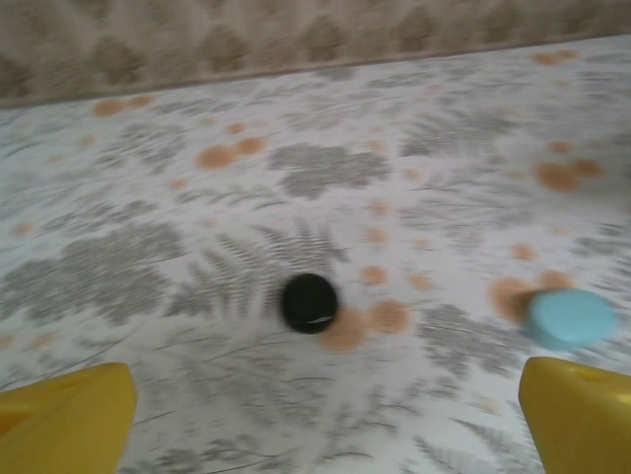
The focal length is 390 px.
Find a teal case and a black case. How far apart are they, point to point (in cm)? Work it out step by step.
Teal case: pixel (570, 318), depth: about 27.7 cm
Black case: pixel (309, 302), depth: about 29.1 cm
Difference across the image: about 19.1 cm
Depth difference = 29.1 - 27.7 = 1.4 cm
Straight-line distance = sqrt(difference across the image^2 + depth difference^2) = sqrt(19.1^2 + 1.4^2) = 19.2 cm
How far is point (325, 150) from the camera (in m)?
0.43
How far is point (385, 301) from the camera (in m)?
0.31
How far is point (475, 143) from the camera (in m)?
0.44
